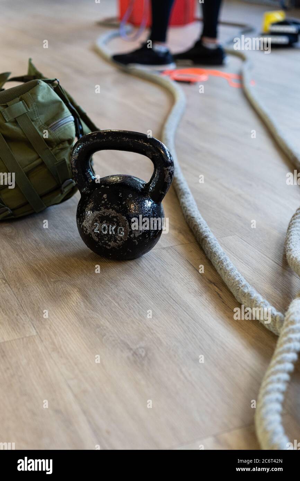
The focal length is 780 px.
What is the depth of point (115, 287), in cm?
161.3
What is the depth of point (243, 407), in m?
1.354
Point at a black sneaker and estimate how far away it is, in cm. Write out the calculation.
Location: (146, 59)
Edges: (112, 57), (173, 60)
Apparent size = √((173 - 112)² + (60 - 57)²) = 61 px
Real size ≈ 25.0 cm
Depth = focal length · real size / apparent size = 780 · 25.0 / 61 = 319.7 cm
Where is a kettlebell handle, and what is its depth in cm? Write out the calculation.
Location: (123, 145)
Edges: (71, 151), (173, 166)
Apparent size = √((173 - 71)² + (166 - 151)²) = 103 px
Real size ≈ 21.2 cm
Depth = focal length · real size / apparent size = 780 · 21.2 / 103 = 160.5 cm
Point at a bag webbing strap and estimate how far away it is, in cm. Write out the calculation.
Location: (35, 139)
Edges: (9, 102), (65, 179)
Apparent size = √((65 - 9)² + (179 - 102)²) = 95 px
Real size ≈ 21.4 cm
Depth = focal length · real size / apparent size = 780 · 21.4 / 95 = 175.7 cm
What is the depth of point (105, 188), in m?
1.621
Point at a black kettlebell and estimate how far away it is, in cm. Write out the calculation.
Location: (121, 196)
Edges: (120, 130), (122, 259)
Apparent size = √((122 - 120)² + (259 - 130)²) = 129 px
Real size ≈ 27.0 cm
Depth = focal length · real size / apparent size = 780 · 27.0 / 129 = 163.3 cm
